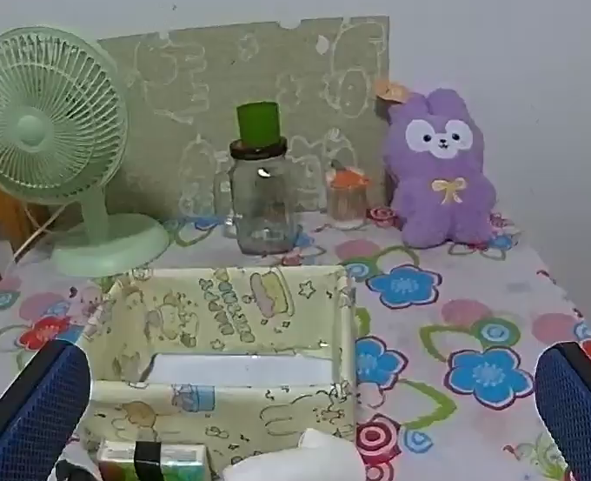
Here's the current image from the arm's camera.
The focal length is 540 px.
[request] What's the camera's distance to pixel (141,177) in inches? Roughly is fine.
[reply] Roughly 32 inches from the viewpoint.
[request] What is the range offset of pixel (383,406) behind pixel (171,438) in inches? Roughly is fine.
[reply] By about 4 inches.
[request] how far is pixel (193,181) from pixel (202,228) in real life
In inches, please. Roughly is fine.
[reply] They're about 3 inches apart.
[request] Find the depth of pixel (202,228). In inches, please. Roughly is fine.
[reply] About 31 inches.
